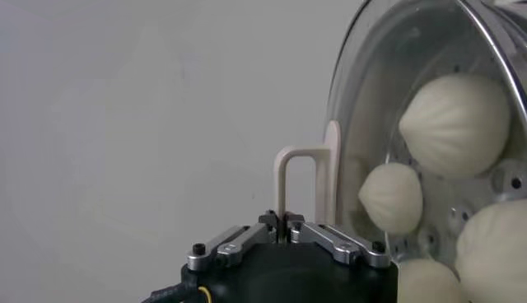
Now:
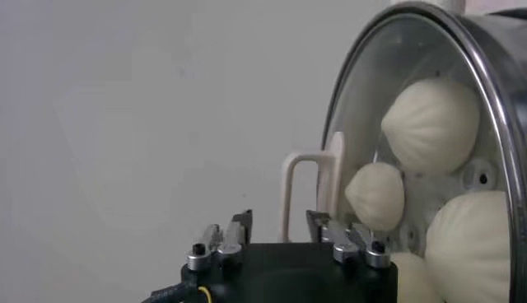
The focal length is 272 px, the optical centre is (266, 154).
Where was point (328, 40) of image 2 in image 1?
[332, 35]
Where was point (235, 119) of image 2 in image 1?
[238, 119]
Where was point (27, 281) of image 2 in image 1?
[34, 289]
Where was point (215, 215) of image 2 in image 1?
[221, 218]
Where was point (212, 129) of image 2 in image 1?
[215, 130]
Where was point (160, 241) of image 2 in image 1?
[167, 246]
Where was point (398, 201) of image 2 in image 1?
[415, 203]
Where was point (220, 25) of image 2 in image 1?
[220, 23]
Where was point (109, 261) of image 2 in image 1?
[115, 267]
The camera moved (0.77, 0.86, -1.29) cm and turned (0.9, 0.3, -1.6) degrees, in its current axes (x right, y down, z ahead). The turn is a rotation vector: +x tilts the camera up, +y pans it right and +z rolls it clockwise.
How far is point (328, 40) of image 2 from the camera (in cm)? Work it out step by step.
In image 1: (332, 35)
Lens distortion: small
Corrected for the turn = (332, 35) rotated by (-0.9, -0.3, 1.6) degrees = (333, 42)
Disparity in x = 333 - 328 = 5 px, too small to triangulate
Depth ~ 51.5 cm
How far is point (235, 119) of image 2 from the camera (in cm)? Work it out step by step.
In image 1: (238, 119)
Lens distortion: small
Corrected for the turn = (238, 119) rotated by (-0.9, -0.3, 1.6) degrees = (238, 123)
Disparity in y = 123 - 119 = 4 px, too small to triangulate
Depth ~ 51.8 cm
